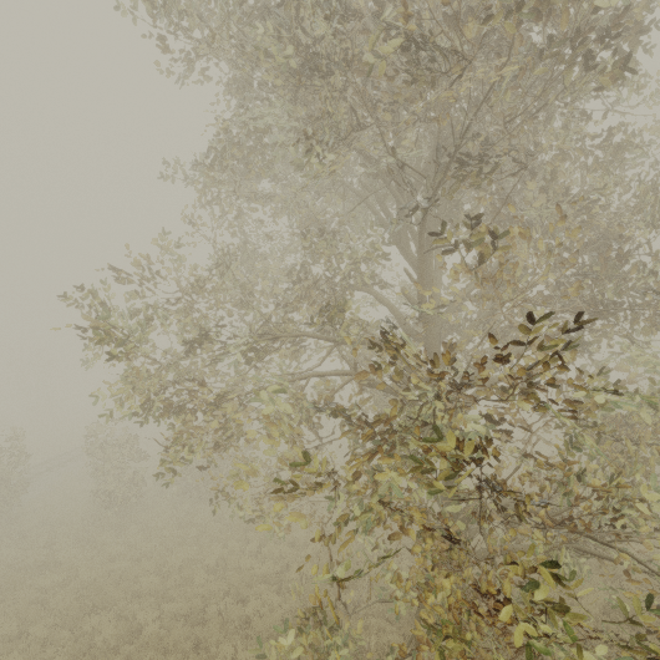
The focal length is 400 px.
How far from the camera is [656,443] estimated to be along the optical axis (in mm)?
6261

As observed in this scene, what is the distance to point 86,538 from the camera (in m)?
15.5

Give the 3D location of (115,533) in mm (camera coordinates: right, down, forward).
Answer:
(-8383, 7954, 15642)

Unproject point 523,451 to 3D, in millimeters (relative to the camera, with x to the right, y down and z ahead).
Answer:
(2449, 1531, 5014)

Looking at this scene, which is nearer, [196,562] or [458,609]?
[458,609]

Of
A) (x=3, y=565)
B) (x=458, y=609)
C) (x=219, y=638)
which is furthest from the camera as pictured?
(x=3, y=565)

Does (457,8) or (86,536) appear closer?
(457,8)

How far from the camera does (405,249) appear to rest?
8441 mm

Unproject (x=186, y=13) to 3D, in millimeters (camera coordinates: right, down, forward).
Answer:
(-2011, -4445, 5599)

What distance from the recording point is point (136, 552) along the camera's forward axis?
546 inches

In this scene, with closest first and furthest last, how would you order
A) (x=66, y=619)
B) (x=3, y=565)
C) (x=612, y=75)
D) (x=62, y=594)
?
(x=612, y=75) → (x=66, y=619) → (x=62, y=594) → (x=3, y=565)

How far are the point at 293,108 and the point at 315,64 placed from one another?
0.94 metres

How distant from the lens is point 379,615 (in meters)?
9.75

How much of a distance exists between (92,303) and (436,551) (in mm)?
6458

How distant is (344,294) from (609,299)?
527 centimetres

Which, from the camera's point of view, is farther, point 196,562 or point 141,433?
point 141,433

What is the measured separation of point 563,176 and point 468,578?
648 centimetres

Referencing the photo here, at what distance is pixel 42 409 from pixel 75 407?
16.5 meters

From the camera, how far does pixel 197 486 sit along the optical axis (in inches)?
723

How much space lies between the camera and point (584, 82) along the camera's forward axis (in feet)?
14.9

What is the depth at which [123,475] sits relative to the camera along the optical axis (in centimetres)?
1678

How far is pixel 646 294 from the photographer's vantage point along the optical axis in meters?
5.69

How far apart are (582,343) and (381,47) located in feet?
22.4
